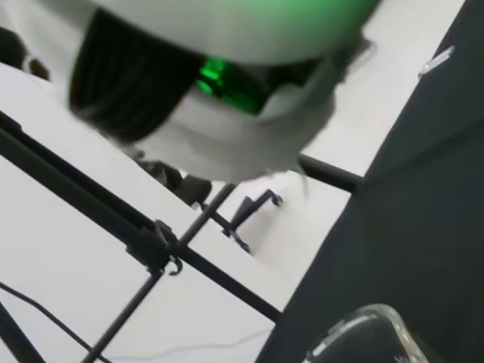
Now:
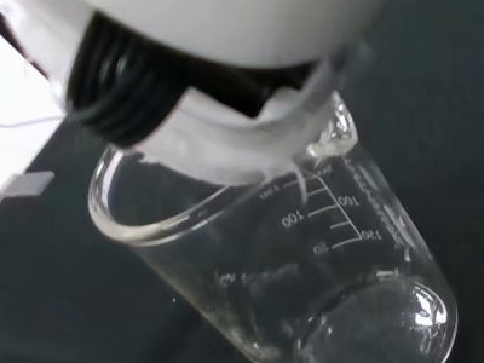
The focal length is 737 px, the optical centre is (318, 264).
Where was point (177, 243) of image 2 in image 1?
out of view
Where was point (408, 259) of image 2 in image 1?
out of view
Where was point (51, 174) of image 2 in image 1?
out of view
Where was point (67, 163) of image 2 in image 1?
out of view
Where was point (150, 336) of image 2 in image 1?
out of view
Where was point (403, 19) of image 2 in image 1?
out of view
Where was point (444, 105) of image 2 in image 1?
out of view
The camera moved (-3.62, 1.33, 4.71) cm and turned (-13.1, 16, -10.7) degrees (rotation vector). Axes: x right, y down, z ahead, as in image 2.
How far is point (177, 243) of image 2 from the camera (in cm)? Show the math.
In image 1: out of view, so can't triangulate
Depth by eye ≈ 17.3 cm
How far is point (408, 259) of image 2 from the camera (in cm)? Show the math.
In image 1: out of view, so can't triangulate
Depth by eye ≈ 22.5 cm
